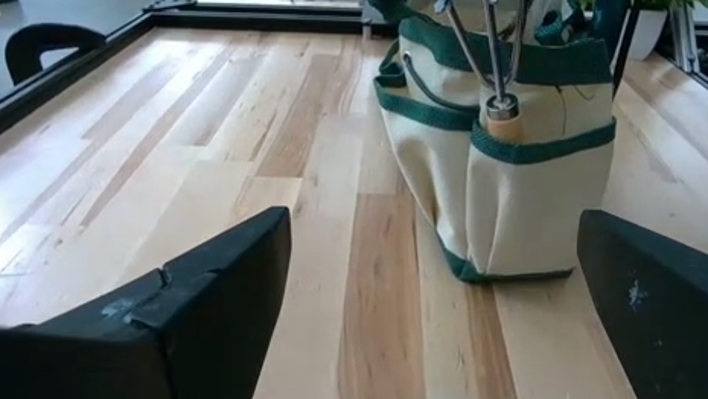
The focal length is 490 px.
Q: If the goal is alignment with the bag located at (500,181), is the correct sideways move for the gripper right or left?
A: right
Q: In the camera image, which side of the fork located at (494,44) is the gripper on: left or right?
A: left
Q: quick one: in the image, would the bag located at (500,181) go down or up to get to the fork located at (494,44)?
A: up
